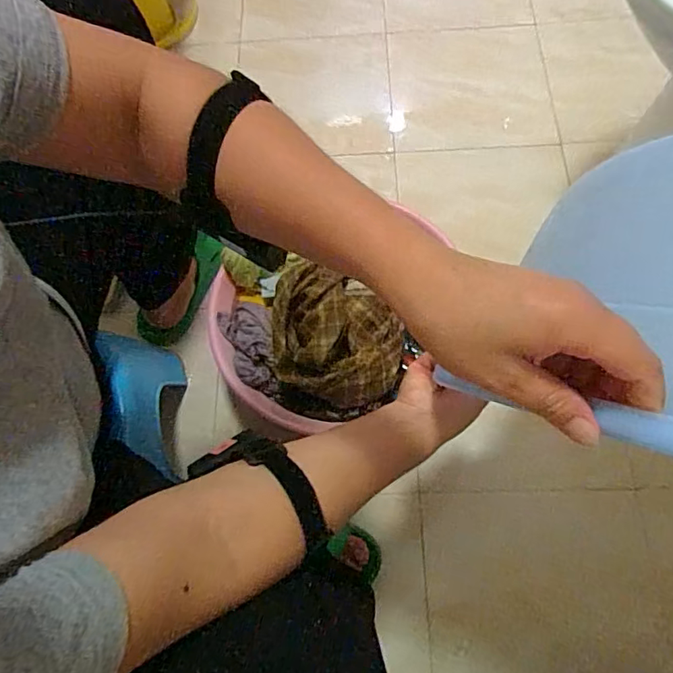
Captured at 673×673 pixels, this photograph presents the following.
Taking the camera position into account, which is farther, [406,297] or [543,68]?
[543,68]

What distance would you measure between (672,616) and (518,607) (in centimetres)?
19.4

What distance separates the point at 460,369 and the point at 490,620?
554 mm

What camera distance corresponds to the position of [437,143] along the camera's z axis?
967 millimetres

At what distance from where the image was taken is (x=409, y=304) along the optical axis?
0.845 feet

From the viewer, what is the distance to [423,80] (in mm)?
1009

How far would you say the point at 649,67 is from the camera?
957 millimetres

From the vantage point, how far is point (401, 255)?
25.7 cm

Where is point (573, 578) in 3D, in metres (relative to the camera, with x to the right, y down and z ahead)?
(0.313, 0.320, 0.696)

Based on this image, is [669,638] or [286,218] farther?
[669,638]

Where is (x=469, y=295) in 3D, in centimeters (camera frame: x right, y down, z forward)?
(6.2, -1.9, 24.5)

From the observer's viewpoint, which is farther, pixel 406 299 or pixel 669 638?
pixel 669 638

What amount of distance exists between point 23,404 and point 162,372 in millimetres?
441

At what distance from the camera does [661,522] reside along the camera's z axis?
0.71 m

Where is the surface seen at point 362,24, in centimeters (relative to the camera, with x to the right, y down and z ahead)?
(5.3, -63.6, 107.7)

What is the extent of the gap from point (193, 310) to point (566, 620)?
0.67 meters

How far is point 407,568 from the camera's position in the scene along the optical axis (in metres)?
0.70

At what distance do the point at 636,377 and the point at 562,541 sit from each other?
0.57 metres

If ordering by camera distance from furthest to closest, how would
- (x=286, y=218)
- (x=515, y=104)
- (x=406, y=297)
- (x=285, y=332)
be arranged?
(x=515, y=104) > (x=285, y=332) > (x=286, y=218) > (x=406, y=297)

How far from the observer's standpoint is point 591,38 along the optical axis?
102.1 centimetres

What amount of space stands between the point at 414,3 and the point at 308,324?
0.85m

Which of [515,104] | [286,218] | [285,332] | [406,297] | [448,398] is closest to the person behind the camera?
[406,297]

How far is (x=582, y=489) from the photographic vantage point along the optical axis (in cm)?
73.1
